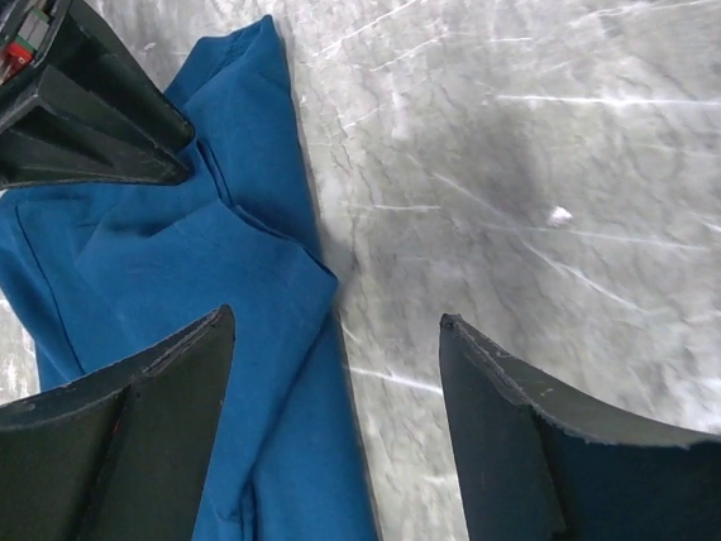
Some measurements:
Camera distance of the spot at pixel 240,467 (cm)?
Approx. 23.1 cm.

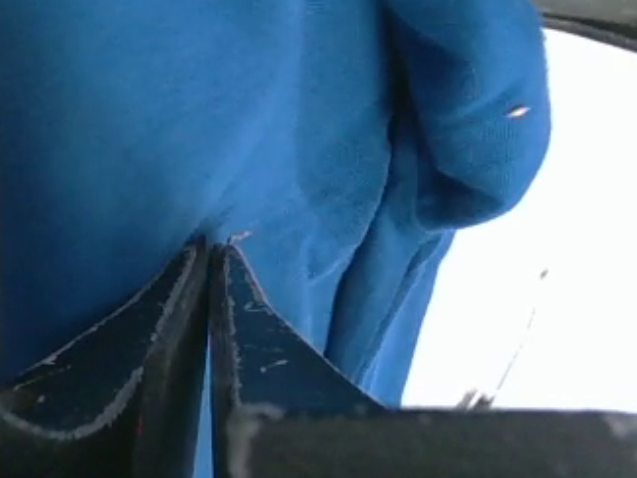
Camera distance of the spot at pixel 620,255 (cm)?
Approx. 78.9 cm.

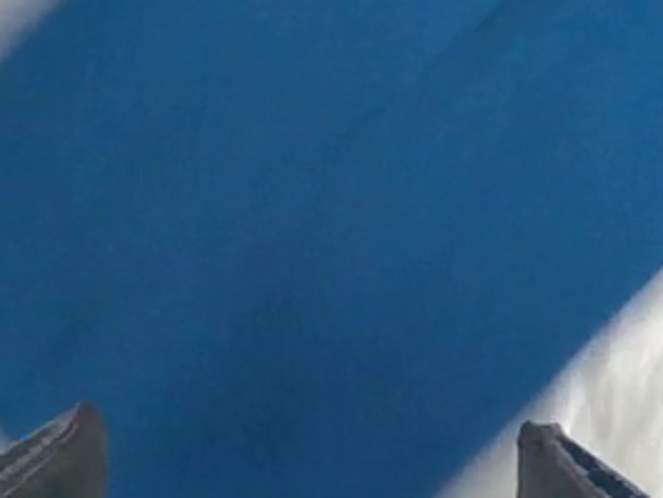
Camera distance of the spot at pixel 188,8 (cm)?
Approx. 30.1 cm.

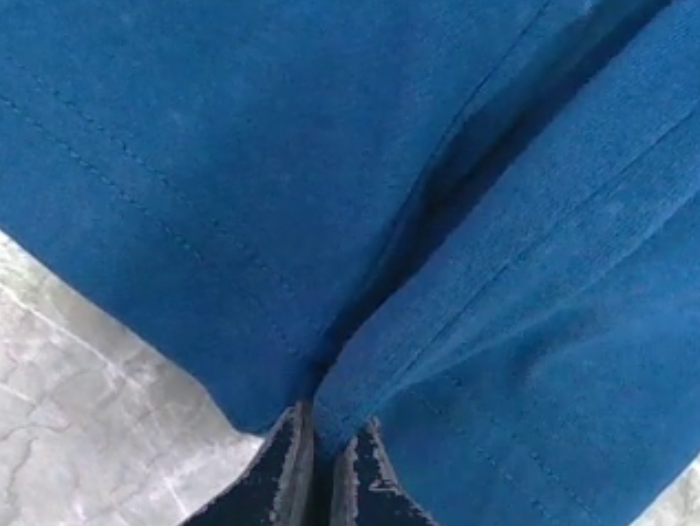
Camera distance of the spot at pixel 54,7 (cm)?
Approx. 14.6 cm.

